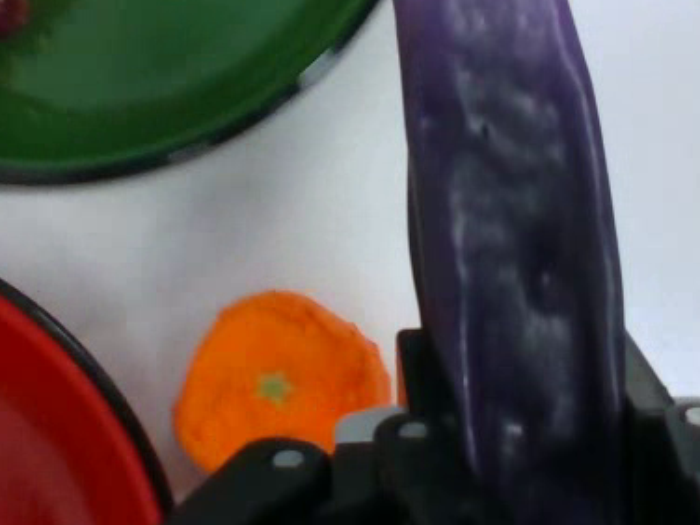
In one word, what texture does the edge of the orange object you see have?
Bumpy
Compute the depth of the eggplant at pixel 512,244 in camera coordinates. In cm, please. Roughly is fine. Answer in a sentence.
The eggplant at pixel 512,244 appears at a camera distance of 16 centimetres.
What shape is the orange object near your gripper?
It is roughly round.
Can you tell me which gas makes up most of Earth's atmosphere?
Nitrogen makes up most of Earth's atmosphere.
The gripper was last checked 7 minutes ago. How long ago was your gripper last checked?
7 minutes ago
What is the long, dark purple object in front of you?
It looks like an eggplant.
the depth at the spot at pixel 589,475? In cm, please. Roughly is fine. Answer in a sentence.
Along the camera's viewing axis, the spot at pixel 589,475 is 16 centimetres out.
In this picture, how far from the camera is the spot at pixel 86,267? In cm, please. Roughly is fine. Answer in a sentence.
Measured from the camera, the spot at pixel 86,267 is 34 centimetres away.
